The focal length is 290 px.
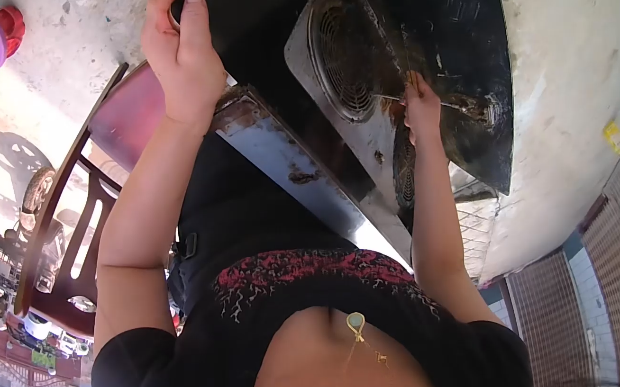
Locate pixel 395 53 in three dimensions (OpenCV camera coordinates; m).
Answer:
(0.206, -0.320, 0.603)

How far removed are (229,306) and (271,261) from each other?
2.50 inches

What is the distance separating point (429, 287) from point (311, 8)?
43.9cm

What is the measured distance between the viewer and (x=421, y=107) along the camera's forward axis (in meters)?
0.413

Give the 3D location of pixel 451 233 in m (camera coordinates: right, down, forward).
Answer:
(0.207, 0.061, 0.389)

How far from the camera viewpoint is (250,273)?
24.2 centimetres

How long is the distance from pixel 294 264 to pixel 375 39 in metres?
0.515

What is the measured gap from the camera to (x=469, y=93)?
477 mm

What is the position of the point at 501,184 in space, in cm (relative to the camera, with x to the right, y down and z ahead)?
(49.9, -1.4, 63.9)

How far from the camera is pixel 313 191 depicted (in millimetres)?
334

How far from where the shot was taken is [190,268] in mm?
403

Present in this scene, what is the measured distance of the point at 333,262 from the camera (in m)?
0.262

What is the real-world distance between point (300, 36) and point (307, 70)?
50mm

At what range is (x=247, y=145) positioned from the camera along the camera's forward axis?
272mm

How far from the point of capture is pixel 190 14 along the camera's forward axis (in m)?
0.157

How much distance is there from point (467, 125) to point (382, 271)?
1.602 ft

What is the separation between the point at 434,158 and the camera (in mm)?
406
